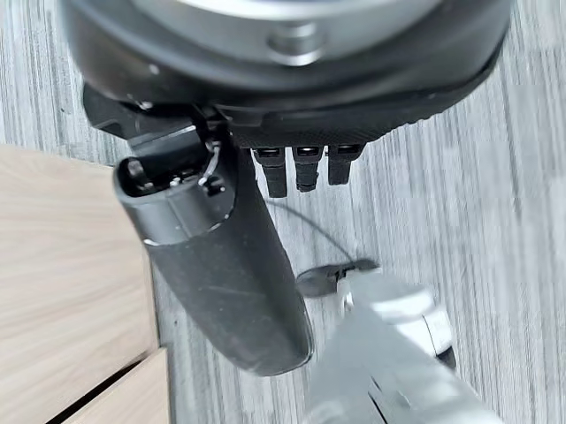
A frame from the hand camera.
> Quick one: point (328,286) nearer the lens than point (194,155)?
No.
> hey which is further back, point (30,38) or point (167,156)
Point (30,38).
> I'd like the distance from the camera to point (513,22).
53.2 centimetres.
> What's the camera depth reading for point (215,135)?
6.1 centimetres.
